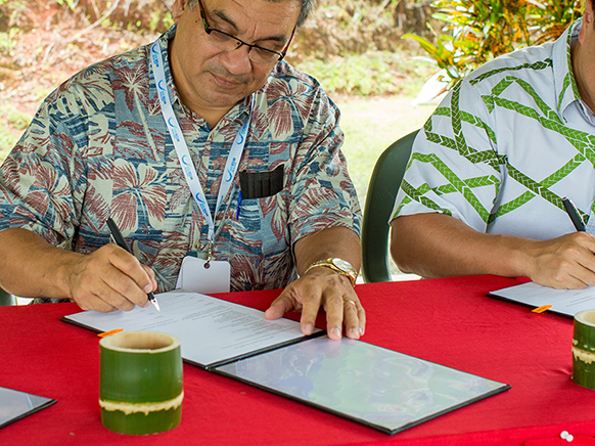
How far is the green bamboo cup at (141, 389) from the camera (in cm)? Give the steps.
Edges: (141, 331), (141, 434)
Real size ≈ 12.7 cm
Size in pixels = 434 − 331 = 103 px
Focal length ≈ 990 px
Distance from the camera = focal length × real size ÷ size in pixels = 990 × 12.7 ÷ 103 = 122.1 cm
